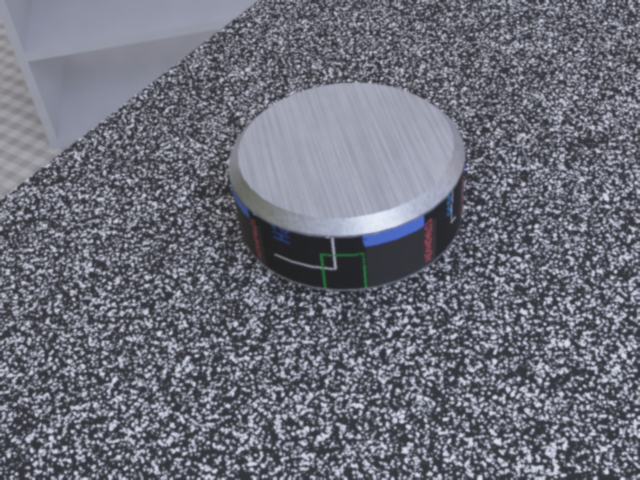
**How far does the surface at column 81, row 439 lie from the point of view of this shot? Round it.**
0.27 meters

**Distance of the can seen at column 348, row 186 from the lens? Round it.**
0.29 meters

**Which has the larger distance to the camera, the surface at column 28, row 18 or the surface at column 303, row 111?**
The surface at column 28, row 18

